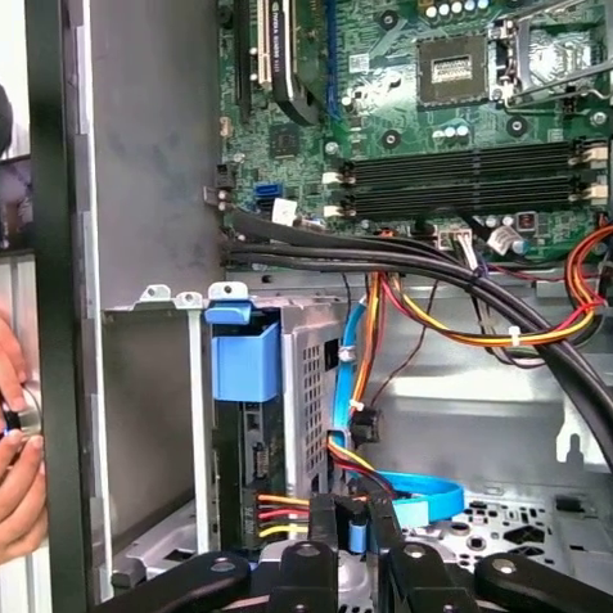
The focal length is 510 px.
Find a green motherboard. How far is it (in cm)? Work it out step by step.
Position in the image: (410, 135)
Endpoints: (221, 129), (611, 129)
Size in pixels = 611 − 221 = 390 px
True size ≈ 24.3 cm
Distance from the camera = focal length × true size / size in pixels = 510 × 24.3 / 390 = 31.8 cm
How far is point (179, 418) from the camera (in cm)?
30.7
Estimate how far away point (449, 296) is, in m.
0.33
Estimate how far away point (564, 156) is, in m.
0.29
